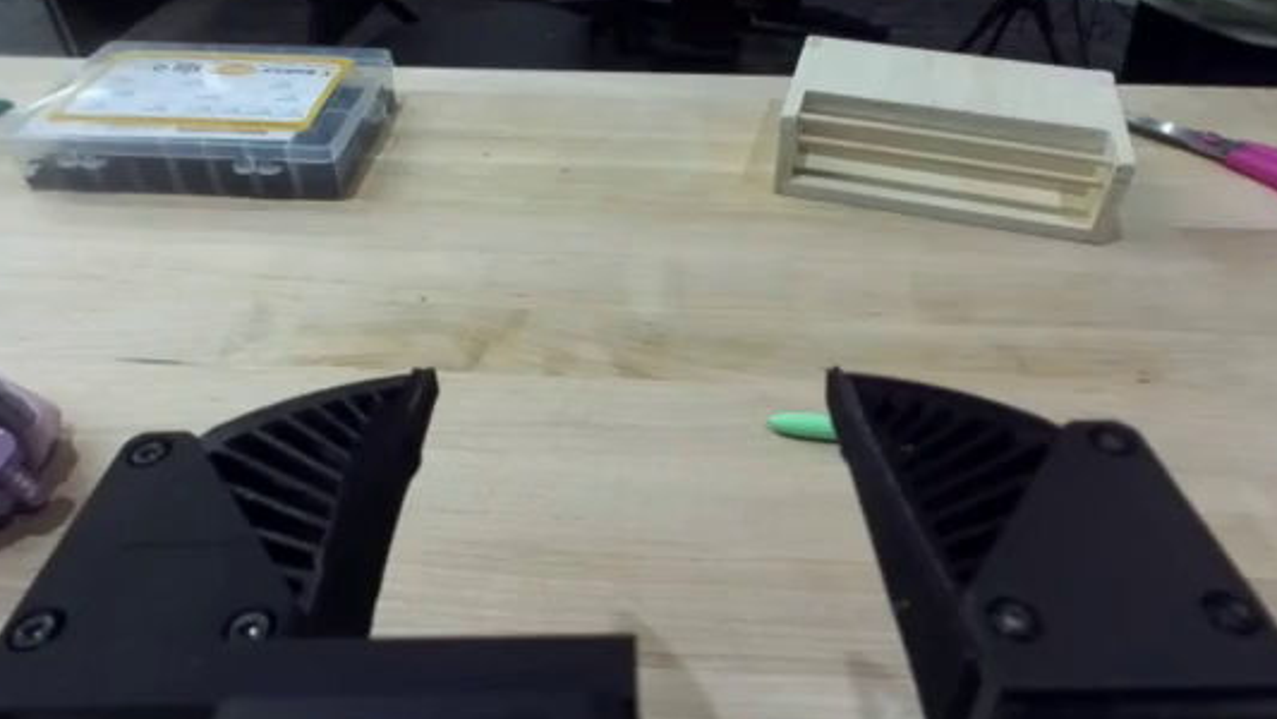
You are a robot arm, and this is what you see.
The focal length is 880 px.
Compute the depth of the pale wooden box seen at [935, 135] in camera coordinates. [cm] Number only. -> 49.7
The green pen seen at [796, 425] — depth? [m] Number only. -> 0.371
